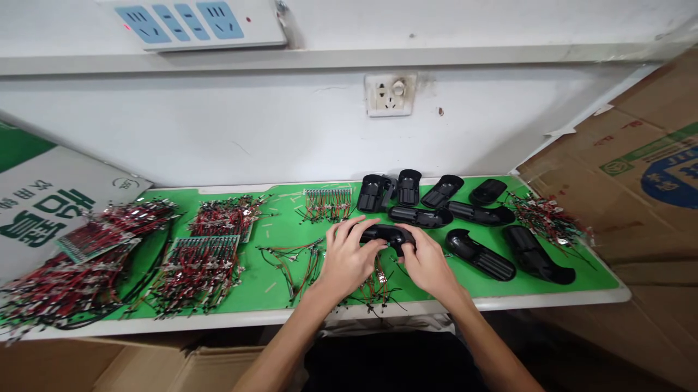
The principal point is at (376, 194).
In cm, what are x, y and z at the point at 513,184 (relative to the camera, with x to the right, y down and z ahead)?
(38.5, -3.9, 48.4)

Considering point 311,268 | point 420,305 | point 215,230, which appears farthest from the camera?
point 215,230

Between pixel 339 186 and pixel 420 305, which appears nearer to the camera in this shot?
pixel 420 305

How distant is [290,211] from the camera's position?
0.43m

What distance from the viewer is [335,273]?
0.25 m

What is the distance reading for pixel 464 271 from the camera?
12.86 inches

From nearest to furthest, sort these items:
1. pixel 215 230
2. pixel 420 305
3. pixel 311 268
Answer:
pixel 420 305
pixel 311 268
pixel 215 230

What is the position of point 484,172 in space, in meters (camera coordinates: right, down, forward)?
(0.330, -0.090, 0.525)

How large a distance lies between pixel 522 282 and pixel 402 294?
8.80 inches

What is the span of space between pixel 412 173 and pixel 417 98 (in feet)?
0.72

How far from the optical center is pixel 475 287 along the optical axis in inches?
12.34

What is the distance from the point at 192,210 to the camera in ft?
1.43

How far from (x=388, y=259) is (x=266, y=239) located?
0.27 m

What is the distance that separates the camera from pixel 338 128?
1.194ft

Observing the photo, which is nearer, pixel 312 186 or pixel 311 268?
pixel 311 268

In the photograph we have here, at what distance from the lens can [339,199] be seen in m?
0.45

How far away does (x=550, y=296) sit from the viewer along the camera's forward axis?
0.31 metres

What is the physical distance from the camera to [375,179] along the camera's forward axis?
1.514 feet

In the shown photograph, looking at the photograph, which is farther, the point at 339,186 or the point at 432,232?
the point at 339,186

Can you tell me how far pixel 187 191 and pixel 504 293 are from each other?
83.0 centimetres

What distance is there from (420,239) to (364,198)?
0.19 meters

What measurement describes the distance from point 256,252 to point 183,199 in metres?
0.32

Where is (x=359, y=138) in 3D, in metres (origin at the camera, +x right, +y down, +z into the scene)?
(-0.038, -0.169, 0.394)
